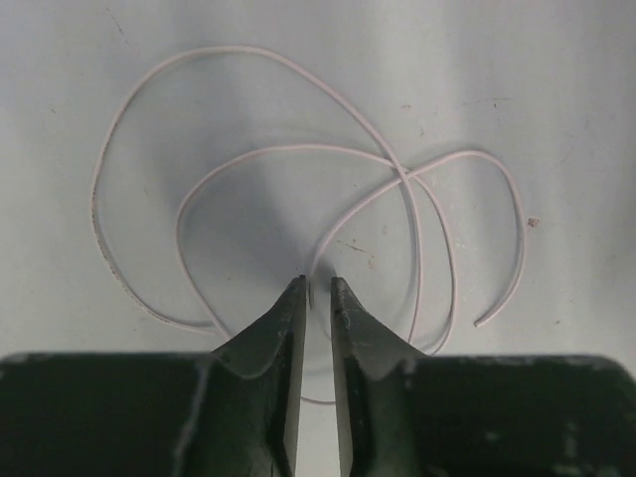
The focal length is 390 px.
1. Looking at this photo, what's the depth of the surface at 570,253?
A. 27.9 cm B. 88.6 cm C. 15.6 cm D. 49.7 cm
C
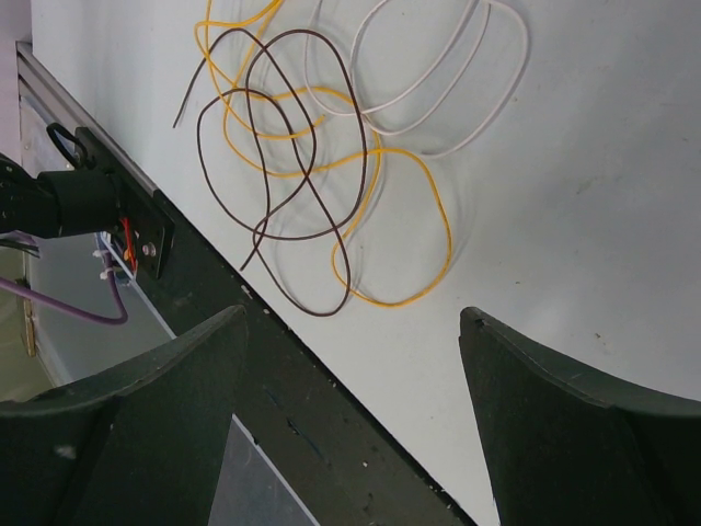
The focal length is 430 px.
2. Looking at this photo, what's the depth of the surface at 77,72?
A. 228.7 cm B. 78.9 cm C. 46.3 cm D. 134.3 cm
C
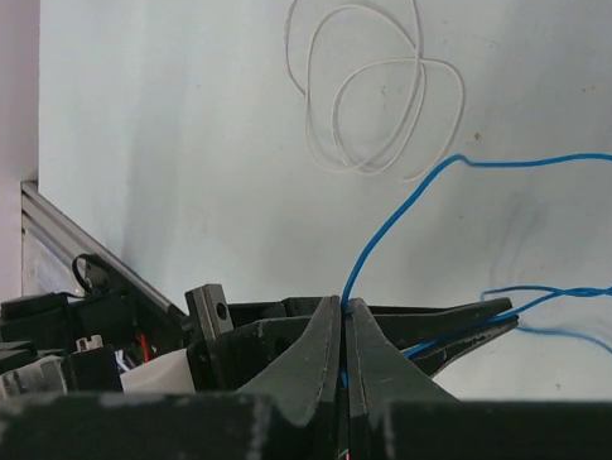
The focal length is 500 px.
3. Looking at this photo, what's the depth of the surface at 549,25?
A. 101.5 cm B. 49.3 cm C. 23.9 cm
C
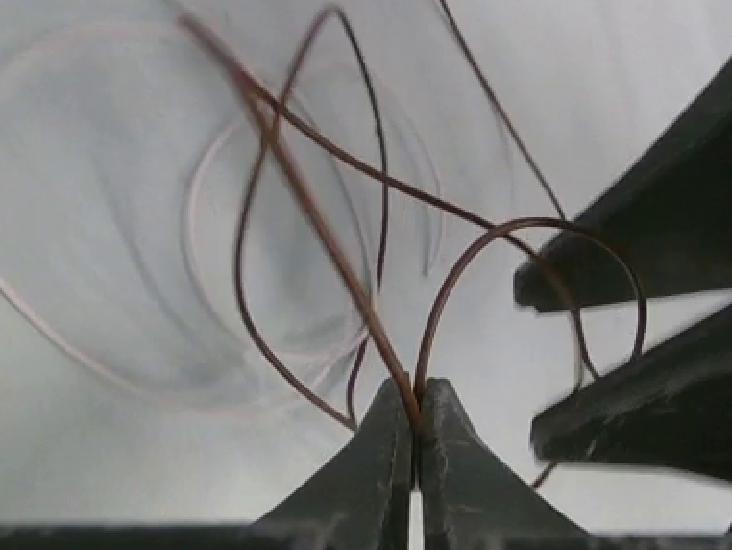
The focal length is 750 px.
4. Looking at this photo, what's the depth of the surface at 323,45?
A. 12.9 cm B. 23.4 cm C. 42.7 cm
B
